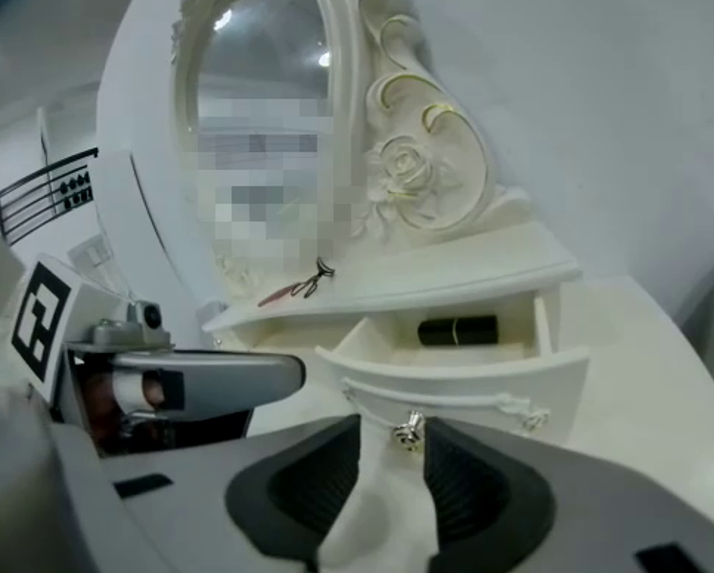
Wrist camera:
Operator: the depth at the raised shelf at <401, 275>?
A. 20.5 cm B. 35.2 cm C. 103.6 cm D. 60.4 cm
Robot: A. 20.5 cm
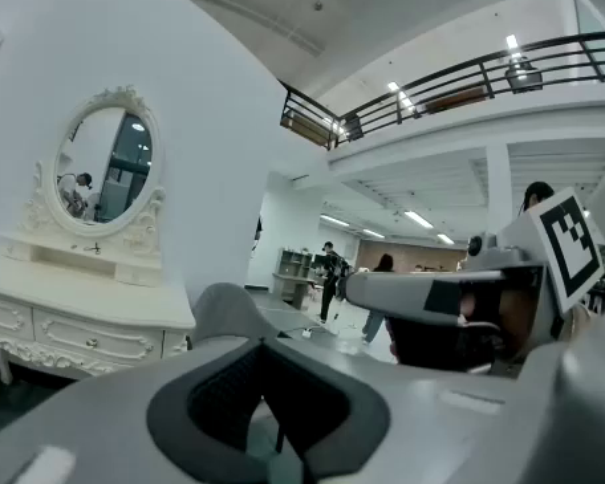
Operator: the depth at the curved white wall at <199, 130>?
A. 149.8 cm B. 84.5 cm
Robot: B. 84.5 cm
